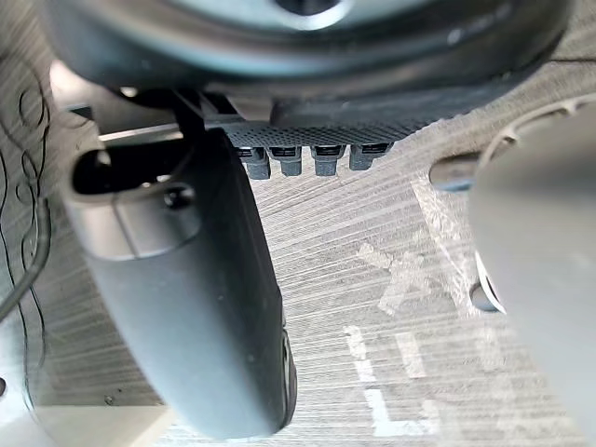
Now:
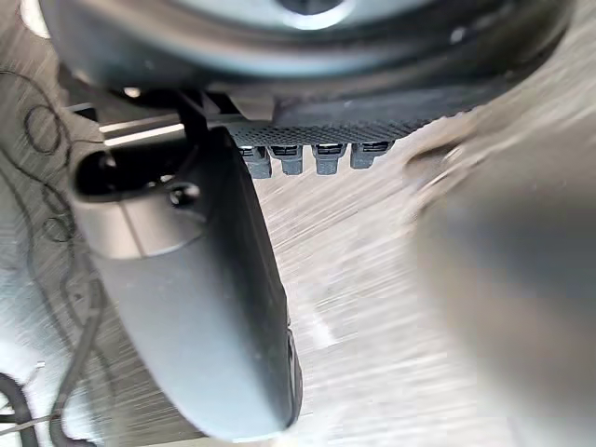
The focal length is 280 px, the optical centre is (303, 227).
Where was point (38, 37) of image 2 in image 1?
[42, 33]
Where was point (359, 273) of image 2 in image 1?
hidden
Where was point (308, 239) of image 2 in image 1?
hidden
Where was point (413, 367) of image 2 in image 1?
hidden
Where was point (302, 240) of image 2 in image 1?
hidden
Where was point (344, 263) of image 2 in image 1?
hidden
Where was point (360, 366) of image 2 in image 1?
hidden
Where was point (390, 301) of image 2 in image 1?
hidden
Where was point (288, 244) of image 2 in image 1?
hidden
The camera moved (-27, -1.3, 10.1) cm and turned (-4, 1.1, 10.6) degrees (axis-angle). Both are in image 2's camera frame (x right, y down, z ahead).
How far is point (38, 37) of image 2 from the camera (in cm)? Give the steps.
In image 1: (42, 33)
Lens distortion: too large to triangulate
Depth by eye ~ 74.9 cm
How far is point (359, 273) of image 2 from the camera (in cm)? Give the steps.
In image 1: hidden, so can't triangulate
Depth by eye ~ 64.4 cm
